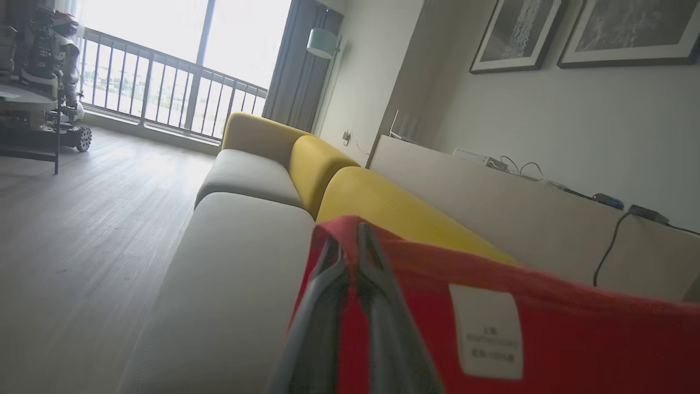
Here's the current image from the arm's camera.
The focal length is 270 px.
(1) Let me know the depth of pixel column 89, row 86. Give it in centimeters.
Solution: 262.3 centimeters
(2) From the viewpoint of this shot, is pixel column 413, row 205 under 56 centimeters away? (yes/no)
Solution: no
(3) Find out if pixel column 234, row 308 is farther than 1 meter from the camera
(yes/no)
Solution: no
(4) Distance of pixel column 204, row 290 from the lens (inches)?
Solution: 26.4 inches
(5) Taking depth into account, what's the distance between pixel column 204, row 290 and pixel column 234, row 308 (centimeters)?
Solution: 9.5 centimeters
